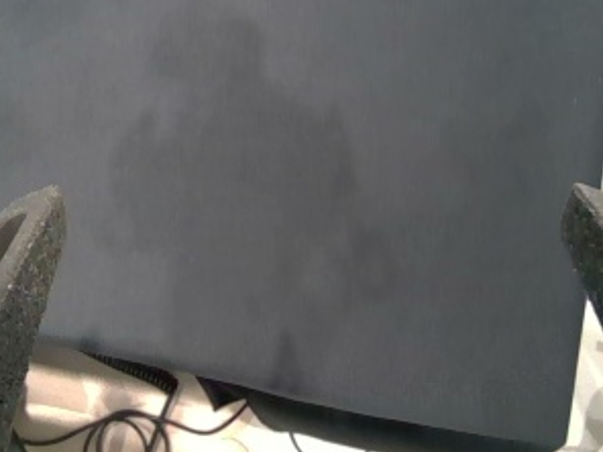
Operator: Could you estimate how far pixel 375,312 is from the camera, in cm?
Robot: 36.7 centimeters
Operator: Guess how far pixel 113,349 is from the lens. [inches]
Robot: 12.9 inches
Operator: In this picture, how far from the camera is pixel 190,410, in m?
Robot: 1.084 meters
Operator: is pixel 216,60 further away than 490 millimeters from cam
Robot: no
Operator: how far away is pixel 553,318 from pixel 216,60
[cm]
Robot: 24.3 centimeters
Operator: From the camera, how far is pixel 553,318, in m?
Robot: 0.394 meters
